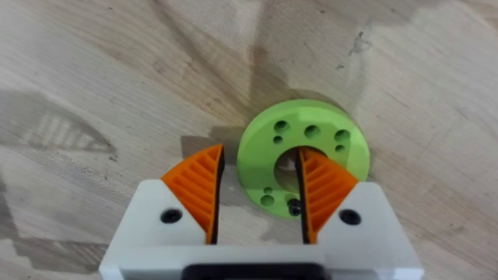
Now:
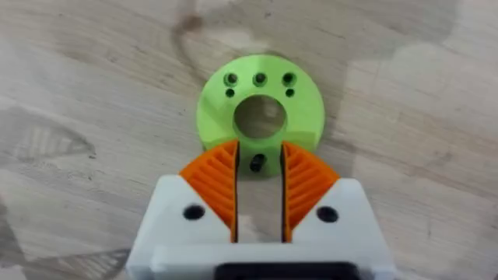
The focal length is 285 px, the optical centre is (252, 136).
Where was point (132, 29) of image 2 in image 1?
[190, 45]
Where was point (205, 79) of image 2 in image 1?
[254, 113]
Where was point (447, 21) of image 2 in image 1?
out of view
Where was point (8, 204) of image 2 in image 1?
[9, 183]
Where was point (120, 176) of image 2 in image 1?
[139, 183]
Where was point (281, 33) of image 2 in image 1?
[348, 87]
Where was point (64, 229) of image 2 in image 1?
[66, 217]
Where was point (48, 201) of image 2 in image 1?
[55, 190]
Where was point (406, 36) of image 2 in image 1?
[467, 121]
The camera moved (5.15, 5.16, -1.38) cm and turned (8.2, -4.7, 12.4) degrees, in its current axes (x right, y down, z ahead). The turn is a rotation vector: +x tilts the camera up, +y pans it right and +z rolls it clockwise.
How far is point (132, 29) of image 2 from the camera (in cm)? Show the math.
Same point in image 1: (190, 45)
Lens distortion: small
With the camera's turn undone = (190, 45) rotated by (-8.2, 4.7, -12.4) degrees = (203, 101)
Parallax in y = 101 - 29 = 72 px
Pixels from centre = 101 - 136 = -35 px
Depth = (focal length * move down - pixels from centre * move ahead) / parallax = (285 * 5.16 - (-35) * (-1.38)) / 72 = (1470.6 - 48.3) / 72 = 1422.3 / 72 = 19.8 cm
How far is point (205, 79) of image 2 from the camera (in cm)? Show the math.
Same point in image 1: (254, 113)
Lens distortion: small
With the camera's turn undone = (254, 113) rotated by (-8.2, 4.7, -12.4) degrees = (277, 151)
Parallax in x = 277 - 205 = 72 px
Pixels from centre = 277 - 252 = 25 px
Depth = (focal length * move right - pixels from centre * move ahead) / parallax = (285 * 5.15 - 25 * (-1.38)) / 72 = (1467.75 - (-34.5)) / 72 = 1502.25 / 72 = 20.9 cm
